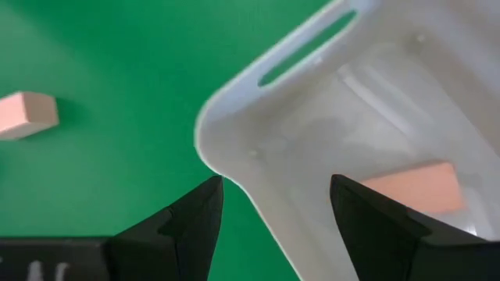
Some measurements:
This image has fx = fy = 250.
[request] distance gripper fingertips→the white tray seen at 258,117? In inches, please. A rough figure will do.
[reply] It measures 3 inches.
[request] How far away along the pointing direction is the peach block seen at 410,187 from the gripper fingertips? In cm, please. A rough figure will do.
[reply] Approx. 3 centimetres.
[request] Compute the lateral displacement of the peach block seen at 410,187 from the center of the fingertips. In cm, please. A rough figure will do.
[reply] Best guess: 8 centimetres right.
